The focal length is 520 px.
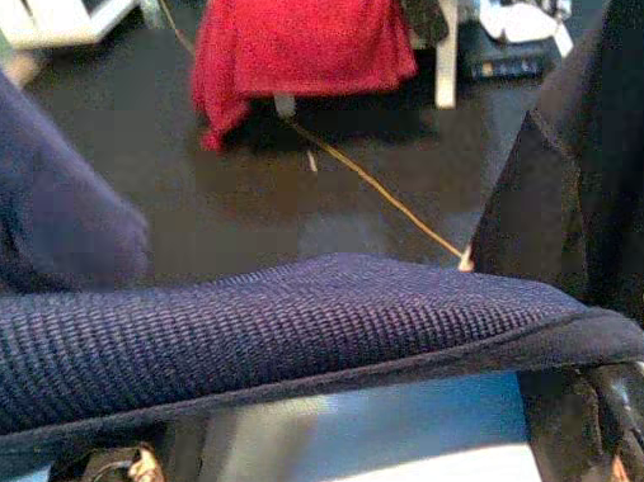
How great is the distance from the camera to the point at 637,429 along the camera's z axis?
0.065 m

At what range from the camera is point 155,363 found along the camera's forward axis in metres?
0.063

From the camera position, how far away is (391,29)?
101.8 cm

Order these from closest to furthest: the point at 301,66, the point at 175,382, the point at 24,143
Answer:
the point at 175,382, the point at 24,143, the point at 301,66

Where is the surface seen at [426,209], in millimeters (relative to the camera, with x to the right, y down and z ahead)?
(215, -64, 1062)

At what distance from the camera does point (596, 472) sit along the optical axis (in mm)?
70

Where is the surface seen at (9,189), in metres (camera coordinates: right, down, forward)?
(-0.208, -0.034, 0.338)

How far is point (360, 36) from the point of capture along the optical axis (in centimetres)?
103.9

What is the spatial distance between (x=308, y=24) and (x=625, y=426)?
108.7cm

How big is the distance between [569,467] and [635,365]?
0.060 feet

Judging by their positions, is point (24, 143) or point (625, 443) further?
point (24, 143)

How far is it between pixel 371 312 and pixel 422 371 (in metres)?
0.011

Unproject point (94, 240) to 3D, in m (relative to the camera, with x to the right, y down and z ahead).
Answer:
(-0.173, -0.001, 0.387)

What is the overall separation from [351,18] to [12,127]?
2.772ft

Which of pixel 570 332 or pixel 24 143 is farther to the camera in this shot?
pixel 24 143

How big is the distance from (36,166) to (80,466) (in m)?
0.333

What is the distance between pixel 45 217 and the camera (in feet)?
1.174

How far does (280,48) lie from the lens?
1.060m

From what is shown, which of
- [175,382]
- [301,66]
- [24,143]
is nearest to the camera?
[175,382]

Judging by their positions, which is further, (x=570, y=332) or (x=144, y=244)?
(x=144, y=244)

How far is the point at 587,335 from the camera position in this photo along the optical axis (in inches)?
2.92

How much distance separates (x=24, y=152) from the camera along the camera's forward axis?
0.333 meters
